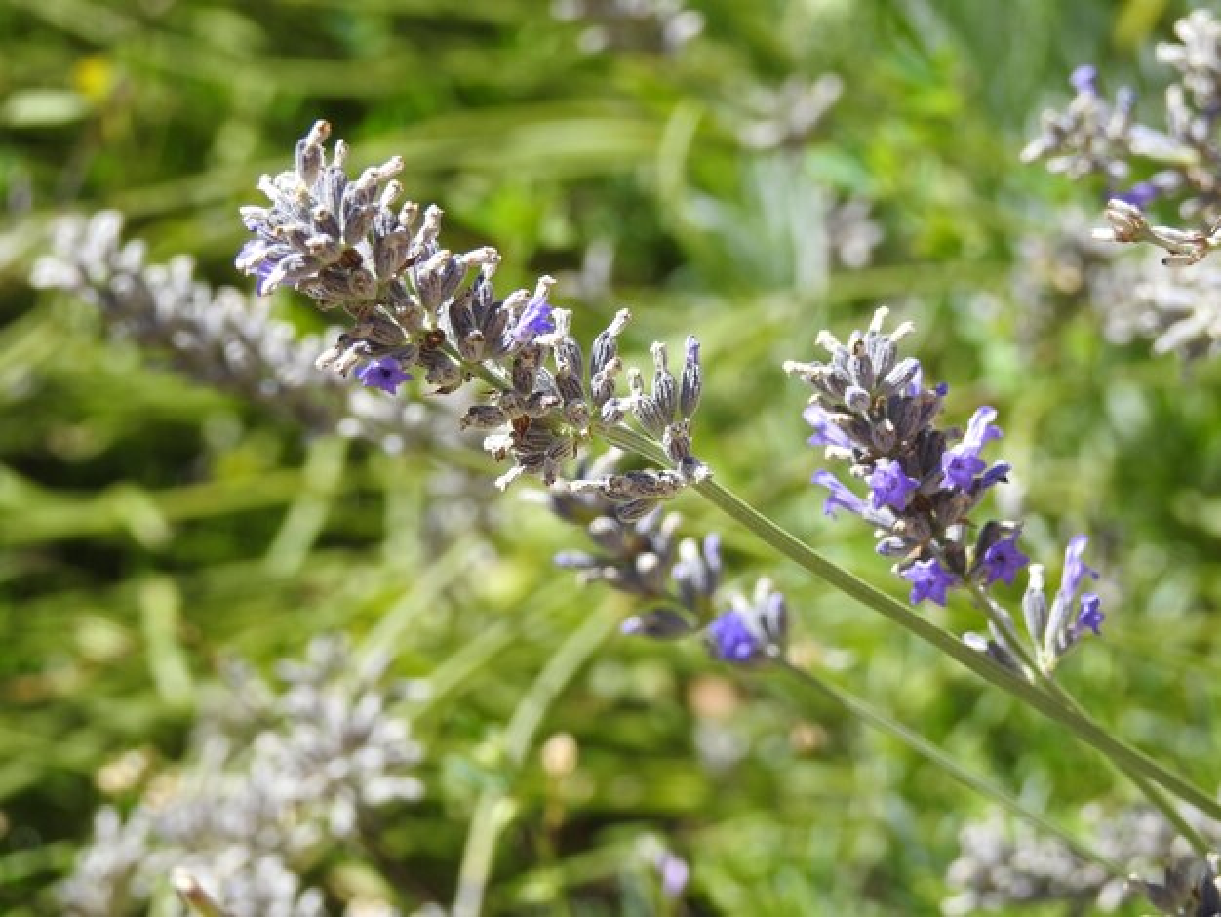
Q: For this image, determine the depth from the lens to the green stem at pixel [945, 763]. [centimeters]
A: About 21.4 cm.
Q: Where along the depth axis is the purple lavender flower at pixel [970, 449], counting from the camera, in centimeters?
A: 19.3 cm from the camera.
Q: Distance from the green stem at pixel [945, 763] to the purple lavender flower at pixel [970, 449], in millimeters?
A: Roughly 35 mm.
